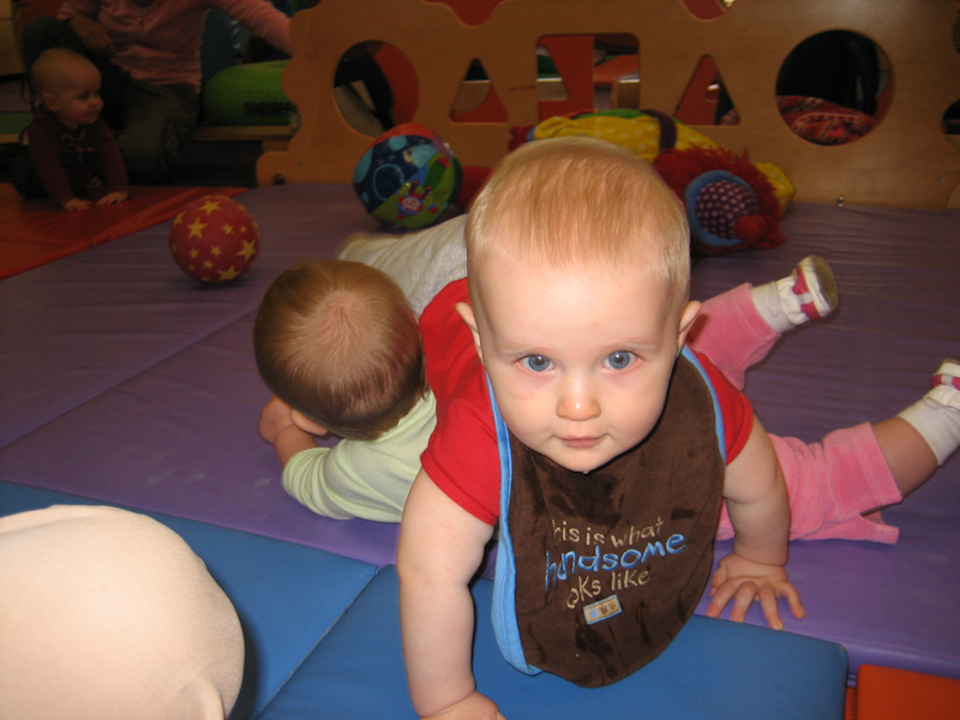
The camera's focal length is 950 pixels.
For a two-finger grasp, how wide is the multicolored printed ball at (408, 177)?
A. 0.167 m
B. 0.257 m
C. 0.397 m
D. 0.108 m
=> A
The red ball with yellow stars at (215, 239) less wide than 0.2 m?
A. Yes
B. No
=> A
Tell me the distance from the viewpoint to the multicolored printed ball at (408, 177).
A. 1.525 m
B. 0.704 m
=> A
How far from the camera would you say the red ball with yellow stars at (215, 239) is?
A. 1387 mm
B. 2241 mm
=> A
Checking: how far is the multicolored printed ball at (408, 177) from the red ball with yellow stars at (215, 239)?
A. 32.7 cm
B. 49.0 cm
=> A
